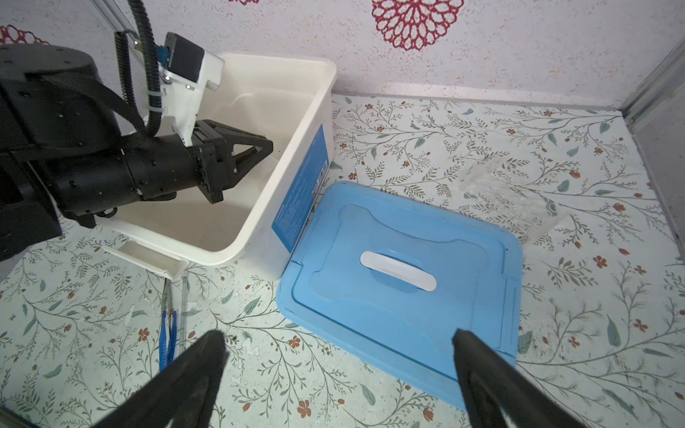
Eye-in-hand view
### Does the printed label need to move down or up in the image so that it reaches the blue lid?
down

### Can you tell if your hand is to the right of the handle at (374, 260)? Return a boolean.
false

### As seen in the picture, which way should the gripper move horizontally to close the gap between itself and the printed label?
left

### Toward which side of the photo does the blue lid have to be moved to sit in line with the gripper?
left

